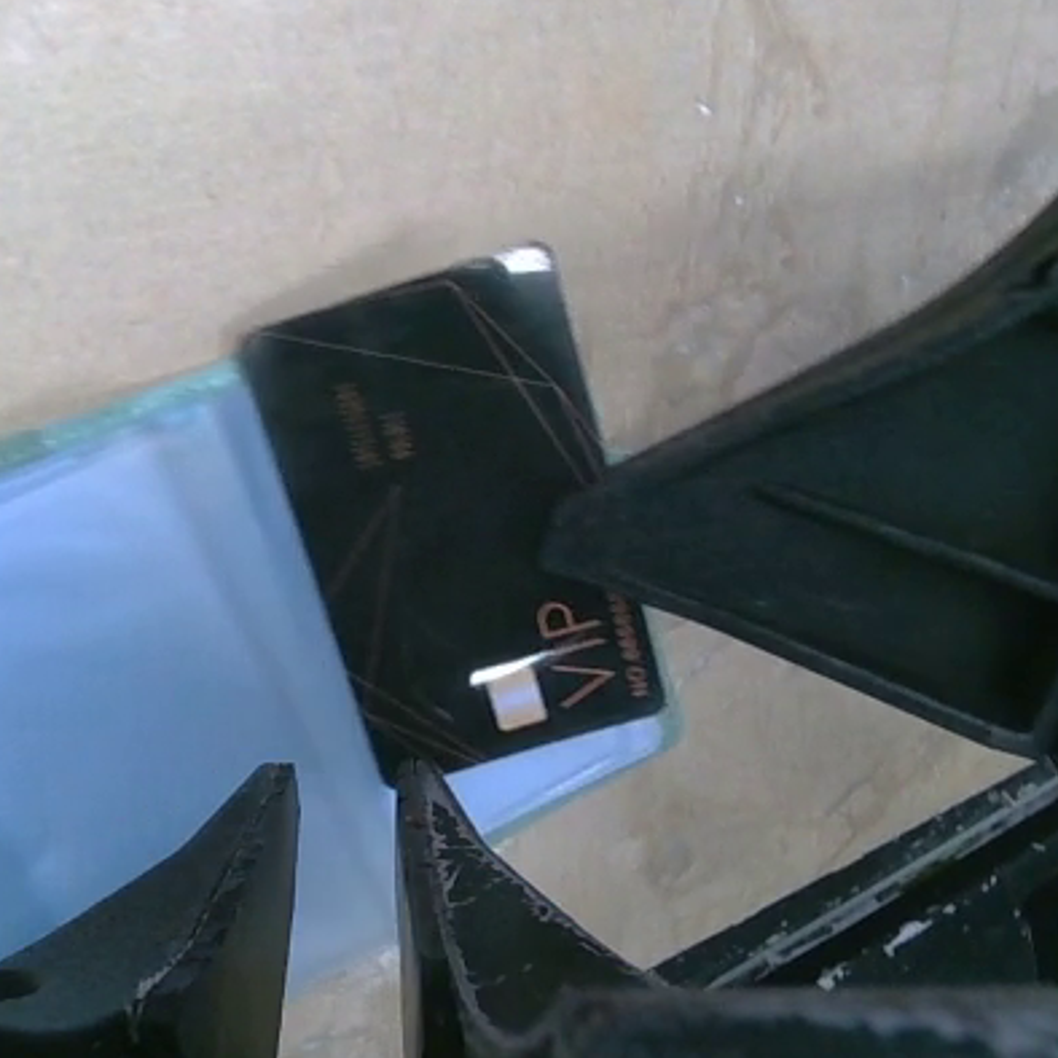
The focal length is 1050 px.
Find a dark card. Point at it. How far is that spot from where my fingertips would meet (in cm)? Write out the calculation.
Where the fingertips would meet: pixel (344, 787), depth ≈ 14.8 cm
Dark card: pixel (428, 406), depth ≈ 17.8 cm
Forward = object depth − fingertip depth = 17.8 − 14.8 = 3.0 cm
Right of the fingertips ≈ 1.3 cm
Down from the fingertips ≈ -6.0 cm
Distance = √(forward² + right² + down²) = √(3.0² + 1.3² + (-6.0)²) = 6.8 cm
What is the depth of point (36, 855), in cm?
16.9
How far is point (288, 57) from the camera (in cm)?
17.5
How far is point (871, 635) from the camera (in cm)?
16.2
